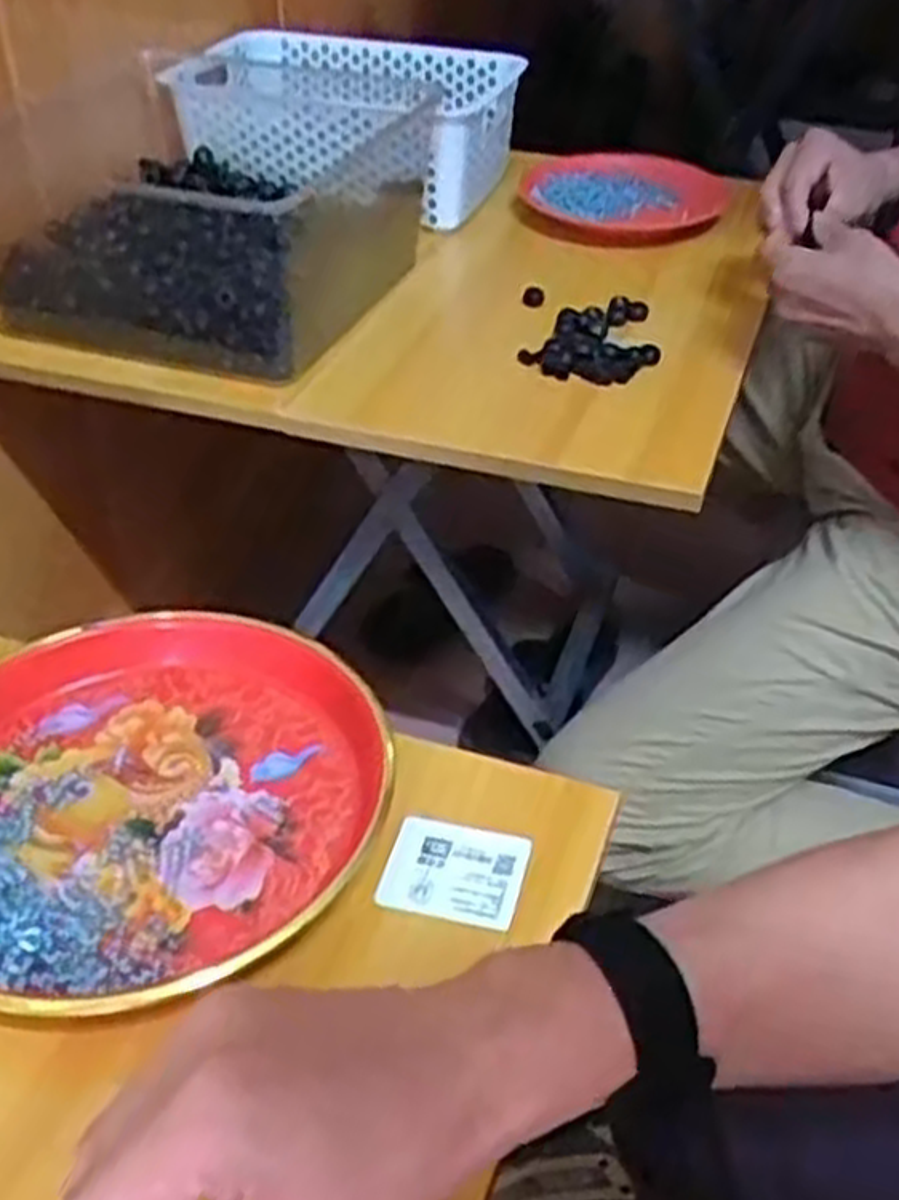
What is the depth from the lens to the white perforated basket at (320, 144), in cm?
107.9
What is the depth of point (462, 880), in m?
0.503
